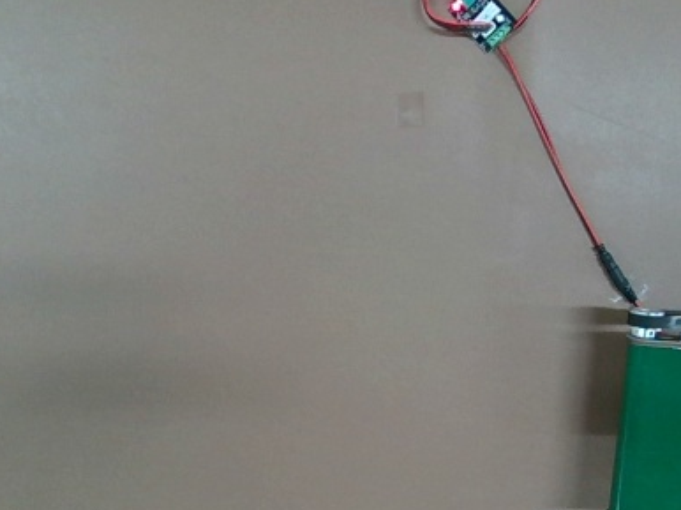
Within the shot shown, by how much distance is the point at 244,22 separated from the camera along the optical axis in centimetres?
57.3

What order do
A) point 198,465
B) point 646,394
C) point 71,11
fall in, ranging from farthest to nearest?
point 198,465, point 71,11, point 646,394

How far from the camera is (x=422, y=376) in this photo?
60.2 cm

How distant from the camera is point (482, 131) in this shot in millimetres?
578

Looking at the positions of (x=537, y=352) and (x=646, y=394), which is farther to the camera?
(x=537, y=352)

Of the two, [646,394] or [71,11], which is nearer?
[646,394]

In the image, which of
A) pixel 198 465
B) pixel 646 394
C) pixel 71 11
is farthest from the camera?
pixel 198 465

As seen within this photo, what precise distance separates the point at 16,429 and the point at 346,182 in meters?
0.364

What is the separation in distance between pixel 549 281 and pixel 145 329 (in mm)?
355

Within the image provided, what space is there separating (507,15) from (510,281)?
0.223 metres

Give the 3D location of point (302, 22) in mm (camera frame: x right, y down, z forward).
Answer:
(-31, -192, 572)

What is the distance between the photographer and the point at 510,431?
606mm

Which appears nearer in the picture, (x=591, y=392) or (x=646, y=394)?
(x=646, y=394)

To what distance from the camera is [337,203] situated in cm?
58.8

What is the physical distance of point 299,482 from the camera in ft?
2.015

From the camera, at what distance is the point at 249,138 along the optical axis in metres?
0.583

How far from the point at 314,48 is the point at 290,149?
0.085 m

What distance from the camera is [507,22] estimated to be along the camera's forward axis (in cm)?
56.1

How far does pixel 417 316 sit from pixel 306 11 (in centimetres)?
27.3

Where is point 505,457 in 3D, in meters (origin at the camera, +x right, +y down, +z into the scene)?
(0.150, 0.185, 0.609)

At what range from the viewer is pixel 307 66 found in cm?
57.6

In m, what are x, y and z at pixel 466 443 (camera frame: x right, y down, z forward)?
(0.114, 0.171, 0.608)

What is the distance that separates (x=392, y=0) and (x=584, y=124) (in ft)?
0.632
